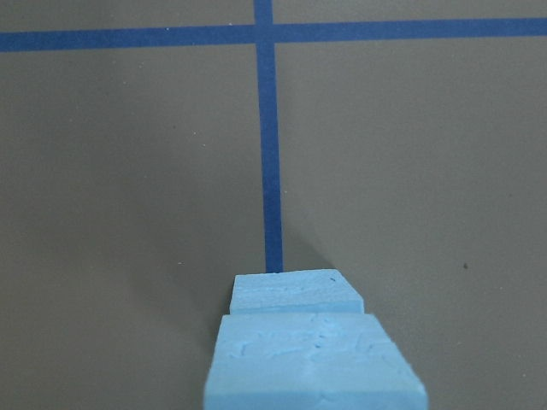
Prompt: Estimate depth: the spot at pixel 237,150.
(1) 217 millimetres
(2) 133 millimetres
Response: (1) 217 millimetres

Prompt: How far back from the lens is the spot at pixel 138,204?
(1) 217 millimetres
(2) 354 millimetres
Response: (1) 217 millimetres

Prompt: Find the depth of the spot at pixel 13,294.
(1) 143 millimetres
(2) 218 millimetres
Response: (2) 218 millimetres

